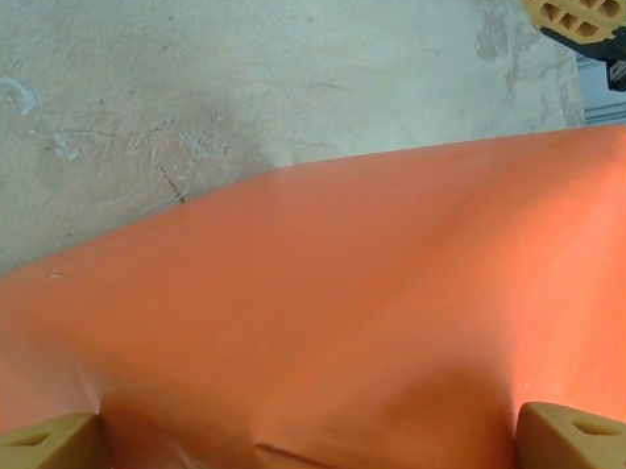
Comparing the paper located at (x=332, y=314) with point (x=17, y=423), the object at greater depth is point (x=17, y=423).
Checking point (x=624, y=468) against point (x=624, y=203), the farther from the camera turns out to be point (x=624, y=203).
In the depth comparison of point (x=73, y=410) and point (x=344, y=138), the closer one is point (x=73, y=410).
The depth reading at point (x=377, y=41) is 12.3 inches.
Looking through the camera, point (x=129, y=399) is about 3.2 inches away.
